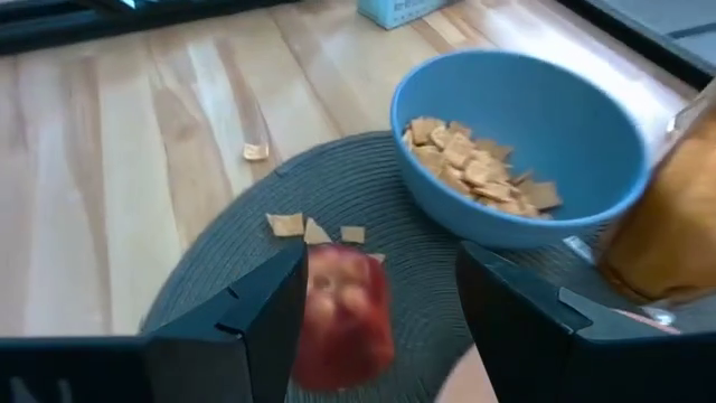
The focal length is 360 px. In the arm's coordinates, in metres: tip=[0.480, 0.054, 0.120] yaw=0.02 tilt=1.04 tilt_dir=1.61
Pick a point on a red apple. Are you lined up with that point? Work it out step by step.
Red apple: pixel (347, 350)
Spot straight below the gripper: (386, 325)
Error right in the image ≈ -0.016 m
Error up in the image ≈ -0.009 m
Image right, in the arm's axes = (cos(yaw), sin(yaw)) = (cos(0.02), sin(0.02)) = (1.000, 0.020)
Image up, in the arm's axes = (-sin(yaw), cos(yaw)) = (-0.020, 1.000)
Move = error right * image right + error up * image up = -0.016 * (1.000, 0.020) + (-0.009) * (-0.020, 1.000) = (-0.016, -0.009) m
Goal = tip + move = (0.480, 0.054) + (-0.016, -0.009) = (0.464, 0.045) m
Length of the move = sqrt((-0.016)^2 + (-0.009)^2) = 0.018 m
Lined up (within 0.02 m)? 0.018 < 0.02, so yes
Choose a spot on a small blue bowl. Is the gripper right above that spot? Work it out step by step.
Small blue bowl: pixel (528, 105)
Spot straight below the gripper: (386, 325)
Error right in the image ≈ 0.115 m
Error up in the image ≈ 0.172 m
Image right, in the arm's axes = (cos(yaw), sin(yaw)) = (cos(0.02), sin(0.02)) = (1.000, 0.020)
Image up, in the arm's axes = (-sin(yaw), cos(yaw)) = (-0.020, 1.000)
Move = error right * image right + error up * image up = 0.115 * (1.000, 0.020) + 0.172 * (-0.020, 1.000) = (0.112, 0.174) m
Goal = tip + move = (0.480, 0.054) + (0.112, 0.174) = (0.592, 0.228) m
Length of the move = sqrt(0.112^2 + 0.174^2) = 0.207 m
Lined up (within 0.02 m)? 0.207 >= 0.02, so no
